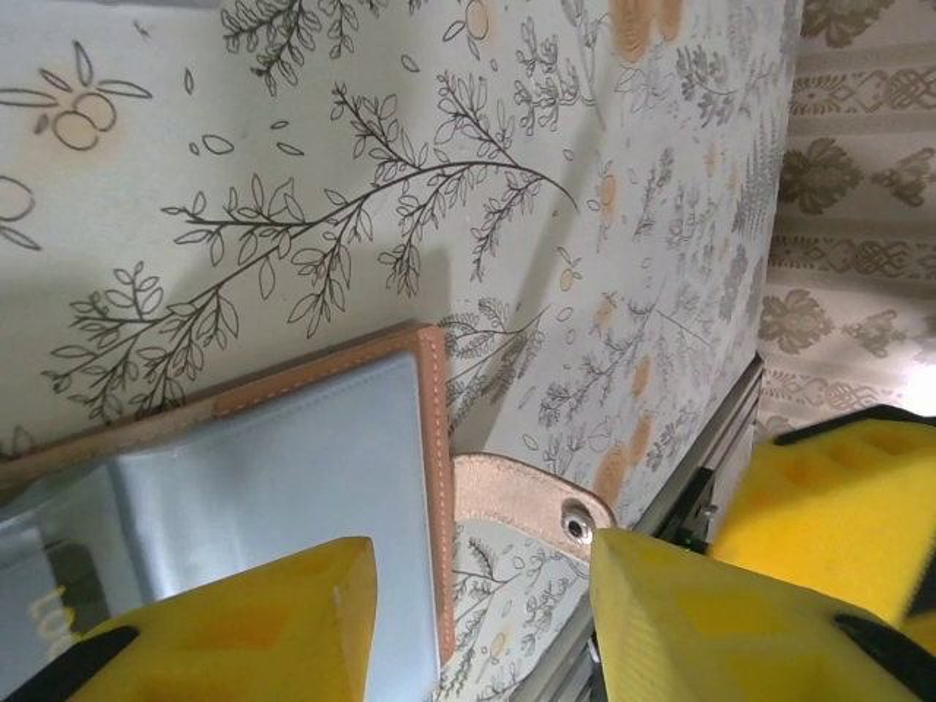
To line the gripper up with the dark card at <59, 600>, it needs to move 5.7 centimetres to the left.
